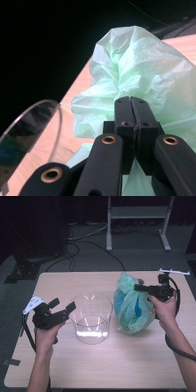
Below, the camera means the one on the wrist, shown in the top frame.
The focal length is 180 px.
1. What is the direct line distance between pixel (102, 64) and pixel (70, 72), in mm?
1097 millimetres.
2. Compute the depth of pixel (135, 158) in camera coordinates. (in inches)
3.2 inches.
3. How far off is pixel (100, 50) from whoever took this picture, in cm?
17.1 centimetres.
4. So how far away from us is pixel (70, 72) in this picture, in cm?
123.7 centimetres.
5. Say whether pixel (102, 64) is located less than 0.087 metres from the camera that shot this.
No.
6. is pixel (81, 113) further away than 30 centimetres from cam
No.
